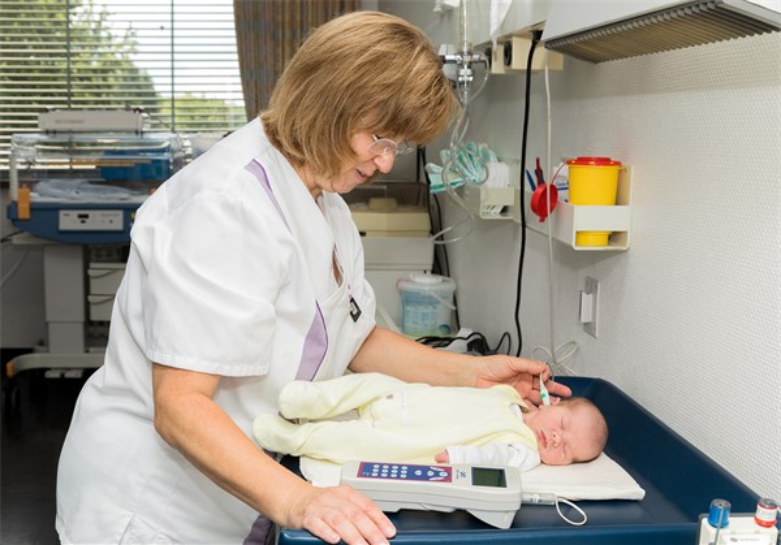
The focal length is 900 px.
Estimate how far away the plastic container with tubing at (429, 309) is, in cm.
292.4
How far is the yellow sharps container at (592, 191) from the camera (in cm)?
166.0
